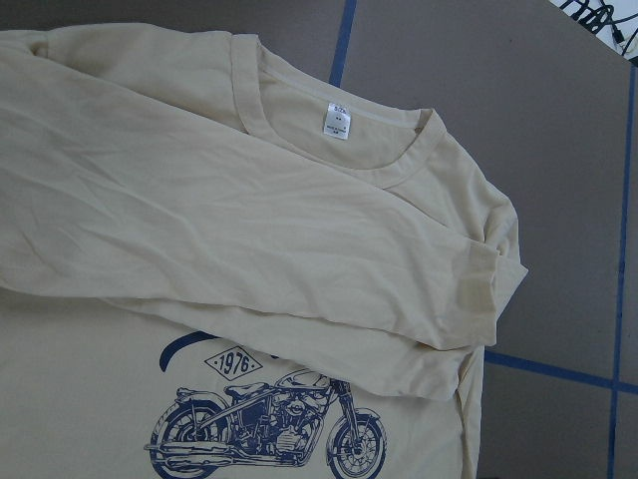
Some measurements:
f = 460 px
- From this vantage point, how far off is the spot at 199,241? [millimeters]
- 306 millimeters
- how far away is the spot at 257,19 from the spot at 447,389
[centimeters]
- 31.7 centimeters
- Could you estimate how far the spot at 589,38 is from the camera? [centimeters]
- 55.4 centimeters
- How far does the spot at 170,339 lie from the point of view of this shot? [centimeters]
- 29.3 centimeters
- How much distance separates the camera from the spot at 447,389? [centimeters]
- 36.0 centimeters
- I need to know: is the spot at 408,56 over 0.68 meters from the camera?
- no
